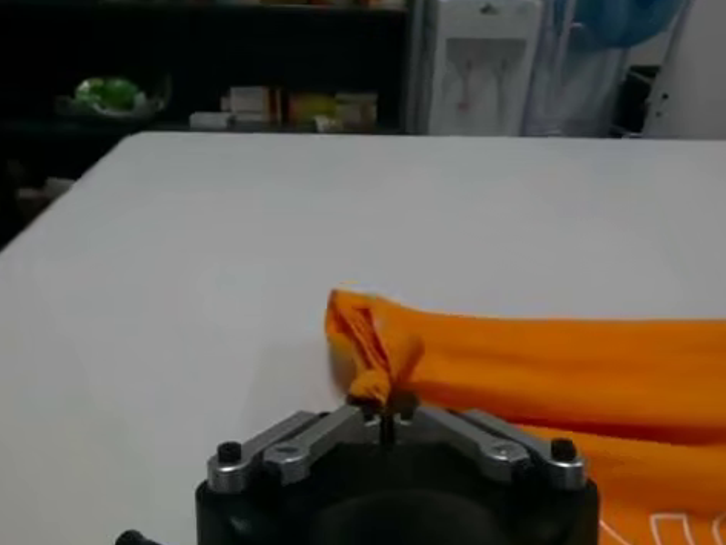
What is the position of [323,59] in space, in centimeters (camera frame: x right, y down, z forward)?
(-14.2, -74.6, 177.8)

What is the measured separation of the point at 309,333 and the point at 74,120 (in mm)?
1735

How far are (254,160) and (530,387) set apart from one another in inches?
15.57

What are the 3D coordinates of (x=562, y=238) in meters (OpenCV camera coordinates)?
(0.165, -0.028, 0.423)

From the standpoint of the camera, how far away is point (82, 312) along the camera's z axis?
0.32 metres

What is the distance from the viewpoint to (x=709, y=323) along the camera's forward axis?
311 millimetres

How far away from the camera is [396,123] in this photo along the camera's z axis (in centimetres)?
178.3

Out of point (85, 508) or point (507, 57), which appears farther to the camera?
point (507, 57)

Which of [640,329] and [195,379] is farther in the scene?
[640,329]

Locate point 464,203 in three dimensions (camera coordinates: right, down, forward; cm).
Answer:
(9.4, -6.4, 47.6)

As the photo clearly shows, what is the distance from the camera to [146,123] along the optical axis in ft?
5.58

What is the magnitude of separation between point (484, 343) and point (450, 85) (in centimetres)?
137.2

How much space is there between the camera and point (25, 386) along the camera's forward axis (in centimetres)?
26.8

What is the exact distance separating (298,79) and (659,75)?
1174 millimetres

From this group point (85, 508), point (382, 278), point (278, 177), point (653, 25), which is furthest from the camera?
point (653, 25)

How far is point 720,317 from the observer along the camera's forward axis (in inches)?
13.25

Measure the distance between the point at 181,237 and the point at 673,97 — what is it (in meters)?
2.06

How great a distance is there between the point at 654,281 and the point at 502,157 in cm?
25.7

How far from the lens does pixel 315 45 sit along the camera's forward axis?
1.76 metres

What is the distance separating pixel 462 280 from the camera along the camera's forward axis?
0.37 m

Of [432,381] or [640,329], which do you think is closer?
[432,381]

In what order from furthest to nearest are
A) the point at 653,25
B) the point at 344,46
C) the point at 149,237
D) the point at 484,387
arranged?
the point at 344,46
the point at 653,25
the point at 149,237
the point at 484,387

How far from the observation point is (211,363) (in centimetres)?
28.8
